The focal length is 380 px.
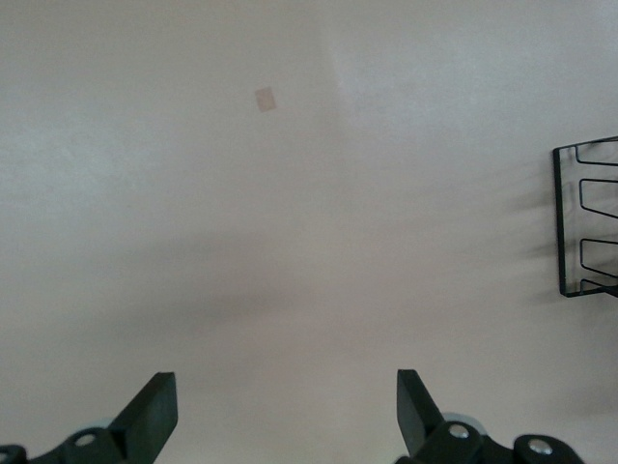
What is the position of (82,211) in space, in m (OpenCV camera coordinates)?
(-0.341, -0.037, 0.552)

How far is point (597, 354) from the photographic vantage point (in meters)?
0.594

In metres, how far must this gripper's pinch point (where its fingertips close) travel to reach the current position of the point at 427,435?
0.069

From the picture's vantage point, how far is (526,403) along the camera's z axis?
0.613 metres

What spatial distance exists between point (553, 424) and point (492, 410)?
10.7 centimetres

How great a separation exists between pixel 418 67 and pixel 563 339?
47.7cm

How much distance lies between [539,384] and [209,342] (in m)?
0.540

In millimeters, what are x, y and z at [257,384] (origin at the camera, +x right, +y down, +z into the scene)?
(-89, 241, 609)

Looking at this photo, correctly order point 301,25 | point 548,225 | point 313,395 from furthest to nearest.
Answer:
point 313,395, point 548,225, point 301,25

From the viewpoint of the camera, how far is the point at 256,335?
1.940ft

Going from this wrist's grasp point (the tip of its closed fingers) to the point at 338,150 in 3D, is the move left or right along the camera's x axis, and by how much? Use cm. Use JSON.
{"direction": "right", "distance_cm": 4.8}

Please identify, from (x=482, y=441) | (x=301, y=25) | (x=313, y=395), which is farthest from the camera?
(x=313, y=395)

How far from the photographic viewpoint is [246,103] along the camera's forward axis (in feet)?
1.706

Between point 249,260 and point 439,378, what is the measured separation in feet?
1.184

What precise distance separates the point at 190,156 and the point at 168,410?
0.448 metres

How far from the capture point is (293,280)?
572 millimetres

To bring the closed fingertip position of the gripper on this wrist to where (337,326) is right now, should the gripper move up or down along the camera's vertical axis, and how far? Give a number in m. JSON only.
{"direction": "down", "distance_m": 0.079}

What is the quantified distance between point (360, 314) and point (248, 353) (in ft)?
0.621

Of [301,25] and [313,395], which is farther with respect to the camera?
[313,395]

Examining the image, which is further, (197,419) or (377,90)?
(197,419)

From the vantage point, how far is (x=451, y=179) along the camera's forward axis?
1.770 ft

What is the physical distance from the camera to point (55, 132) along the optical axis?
0.529 metres

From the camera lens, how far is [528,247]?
559 millimetres

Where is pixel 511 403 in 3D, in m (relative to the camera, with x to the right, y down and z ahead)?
(0.329, 0.276, 0.613)

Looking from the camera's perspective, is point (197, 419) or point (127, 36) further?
point (197, 419)

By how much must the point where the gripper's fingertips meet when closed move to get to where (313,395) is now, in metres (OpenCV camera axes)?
(0.012, 0.200, 0.448)

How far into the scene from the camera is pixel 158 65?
51.0 centimetres
